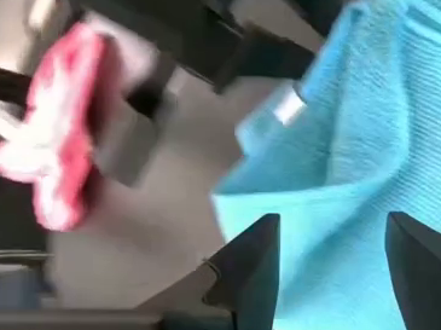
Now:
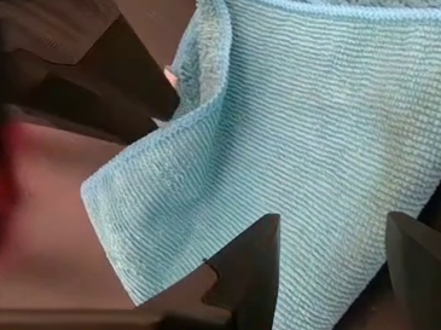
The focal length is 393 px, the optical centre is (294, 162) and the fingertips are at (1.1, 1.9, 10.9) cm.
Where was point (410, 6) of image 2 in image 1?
out of view
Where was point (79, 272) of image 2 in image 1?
[180, 246]
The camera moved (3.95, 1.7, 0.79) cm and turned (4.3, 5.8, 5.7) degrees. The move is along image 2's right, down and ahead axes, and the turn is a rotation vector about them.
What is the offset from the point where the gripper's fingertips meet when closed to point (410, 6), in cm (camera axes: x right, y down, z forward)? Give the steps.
In image 1: out of view, so can't triangulate
Depth by eye ≈ 13.6 cm
Right of the camera = (x - centre x) × depth / focal length = (410 - 294) × 13.6 / 393 = 4.0 cm
Down from the camera = (y - centre y) × depth / focal length = (6 - 162) × 13.6 / 393 = -5.4 cm
From the fingertips = (right, down, depth) - fingertips = (4.0, -5.4, 13.6) - (1.1, 1.9, 10.9) = (2.9, -7.3, 2.7) cm
Would closing now pinch that exact spot? no
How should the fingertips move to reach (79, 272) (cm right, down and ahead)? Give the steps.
In image 1: (180, 246)
Lens distortion: small
Without the rotation = (180, 246) rotated by (-4.3, -5.8, -5.7) degrees = (144, 295)
Parallax in x = 144 - 79 = 65 px
Pixels from centre = 144 - 294 = -150 px
Depth = (focal length × move right - pixels from centre × move ahead) / parallax = (393 × 3.95 - (-150) × 0.79) / 65 = (1552.35 - (-118.5)) / 65 = 1670.85 / 65 = 25.7 cm
Right of the camera ≈ -14.2 cm
Down from the camera ≈ 7.3 cm
From the fingertips = (right, down, depth) - fingertips = (-14.2, 7.3, 25.7) - (1.1, 1.9, 10.9) = (-15.3, 5.4, 14.8) cm
Would closing now pinch that exact spot? no
